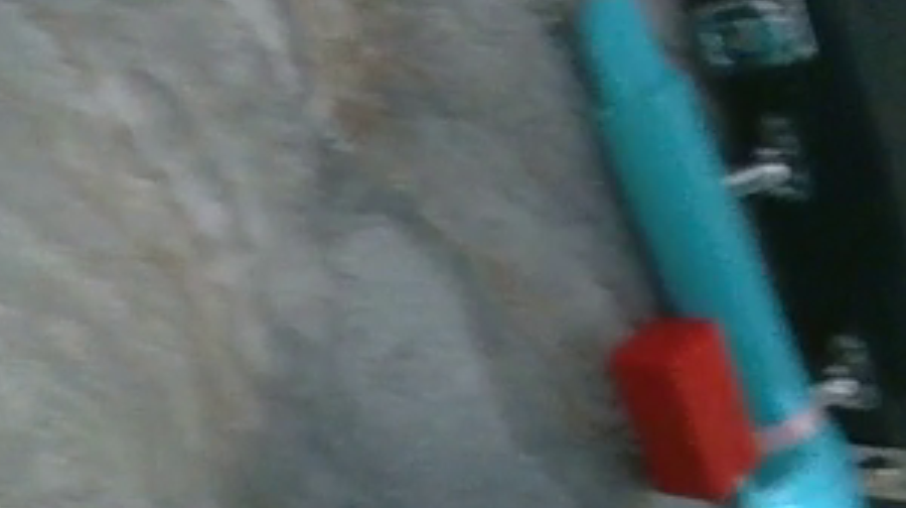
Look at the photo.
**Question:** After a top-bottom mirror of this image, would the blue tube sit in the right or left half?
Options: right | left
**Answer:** right

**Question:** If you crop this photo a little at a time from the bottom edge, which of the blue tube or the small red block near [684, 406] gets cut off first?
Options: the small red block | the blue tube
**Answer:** the small red block

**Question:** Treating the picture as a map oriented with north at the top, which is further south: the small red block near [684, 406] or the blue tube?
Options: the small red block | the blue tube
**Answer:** the small red block

